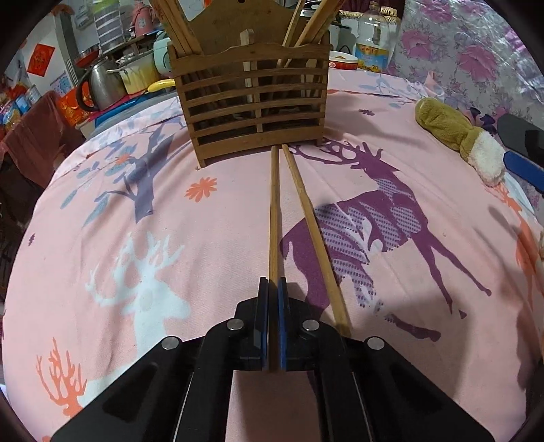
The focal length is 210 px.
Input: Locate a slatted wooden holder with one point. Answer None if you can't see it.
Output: column 252, row 102
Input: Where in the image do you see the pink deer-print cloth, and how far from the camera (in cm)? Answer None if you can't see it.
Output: column 204, row 245, 15 centimetres
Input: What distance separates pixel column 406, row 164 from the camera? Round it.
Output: Around 19 centimetres
